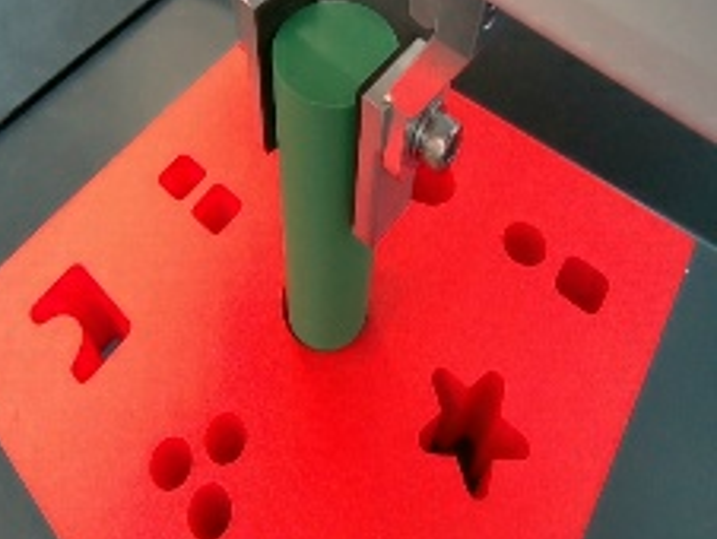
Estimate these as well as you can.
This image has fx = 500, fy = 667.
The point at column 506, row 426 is 4.7 centimetres above the tabletop.
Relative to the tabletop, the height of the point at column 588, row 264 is 4.7 centimetres.
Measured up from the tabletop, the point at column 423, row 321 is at 4.8 centimetres.
